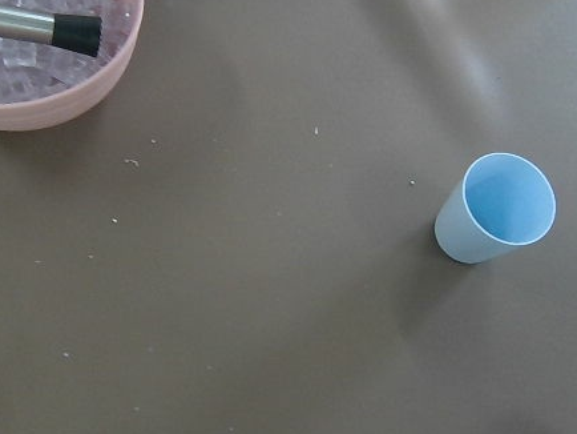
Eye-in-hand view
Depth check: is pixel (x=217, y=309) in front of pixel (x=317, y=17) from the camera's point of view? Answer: Yep.
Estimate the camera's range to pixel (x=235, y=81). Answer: The depth is 56.9 cm.
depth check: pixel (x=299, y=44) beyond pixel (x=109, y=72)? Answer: Yep.
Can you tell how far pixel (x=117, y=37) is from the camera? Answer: 50.2 cm.
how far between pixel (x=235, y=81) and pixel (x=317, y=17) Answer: Estimated: 11.5 cm.
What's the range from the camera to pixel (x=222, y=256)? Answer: 50.2 cm or so.
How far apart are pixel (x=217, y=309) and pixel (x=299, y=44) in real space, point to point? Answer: Best guess: 27.3 cm.
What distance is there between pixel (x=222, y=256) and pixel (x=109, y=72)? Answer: About 16.7 cm, straight-line.
